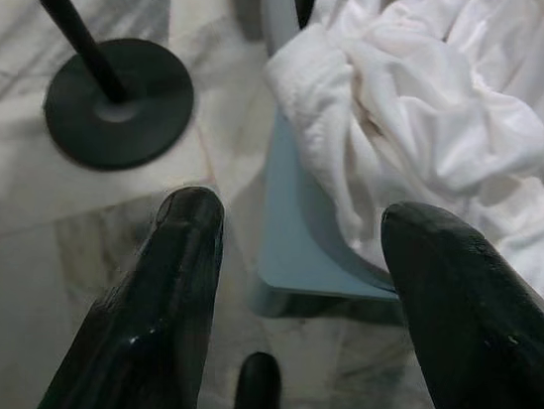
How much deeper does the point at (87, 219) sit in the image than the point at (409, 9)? ~23.7 inches
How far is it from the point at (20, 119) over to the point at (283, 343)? ~28.4 inches
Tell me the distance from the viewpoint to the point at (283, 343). ~27.8 inches
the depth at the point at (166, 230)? ~2.9 inches
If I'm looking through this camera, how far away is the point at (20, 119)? ~33.7 inches
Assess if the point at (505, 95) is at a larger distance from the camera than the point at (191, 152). No
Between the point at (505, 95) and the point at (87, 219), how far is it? ~31.0 inches
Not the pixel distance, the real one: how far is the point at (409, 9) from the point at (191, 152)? ~26.4 inches
